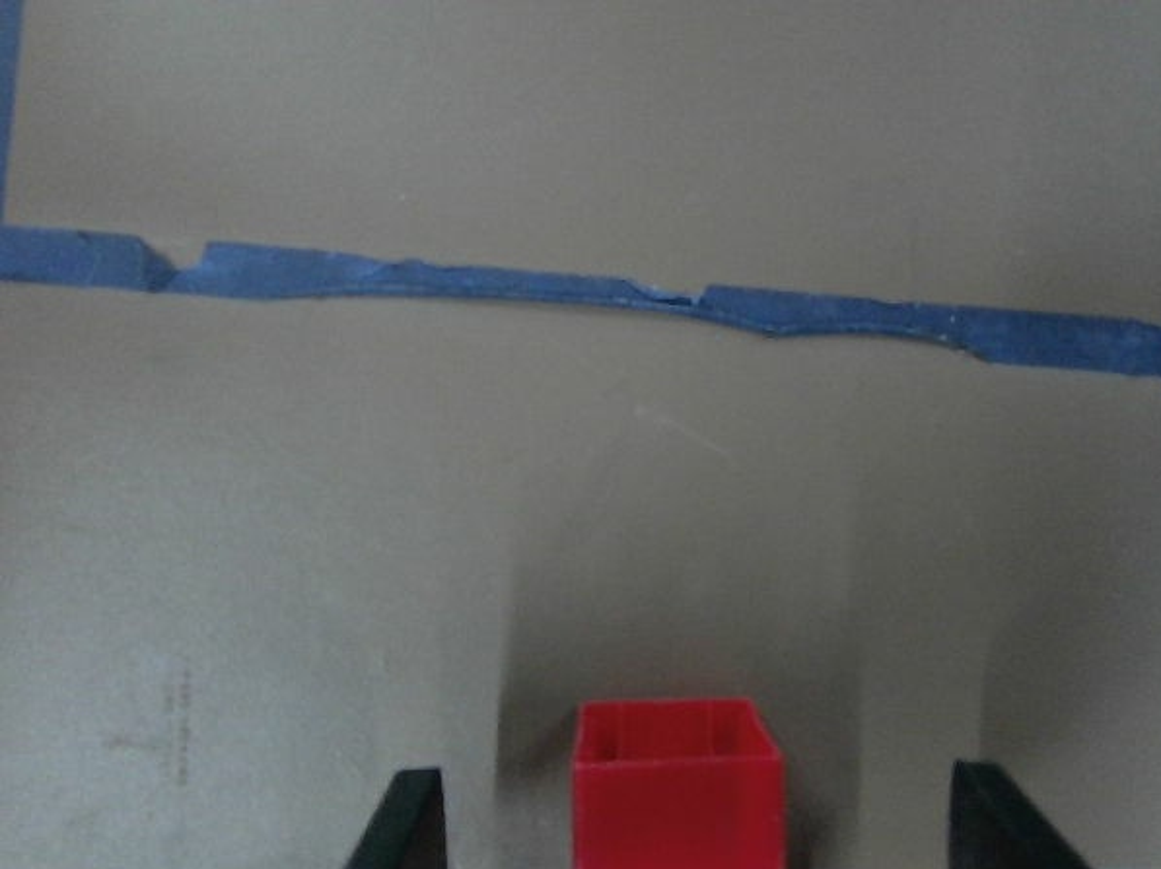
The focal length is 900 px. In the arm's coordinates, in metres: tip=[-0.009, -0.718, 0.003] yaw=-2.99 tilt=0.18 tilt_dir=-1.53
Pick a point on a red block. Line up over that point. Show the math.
Red block: at (681, 798)
Spot straight below the gripper: (692, 792)
Error right in the picture ≈ -0.004 m
Error up in the picture ≈ 0.008 m
Picture right, in the arm's axes = (cos(yaw), sin(yaw)) = (cos(-2.99), sin(-2.99)) = (-0.989, -0.151)
Picture up, in the arm's axes = (-sin(yaw), cos(yaw)) = (0.151, -0.989)
Move = error right × picture right + error up × picture up = -0.004 × (-0.989, -0.151) + 0.008 × (0.151, -0.989) = (0.005, -0.007) m
Target = tip + move = (-0.009, -0.718) + (0.005, -0.007) = (-0.004, -0.725) m
Length of the move = √(0.005² + (-0.007)²) = 0.009 m
Lined up before moving (within 0.02 m)? 0.009 < 0.02, so yes
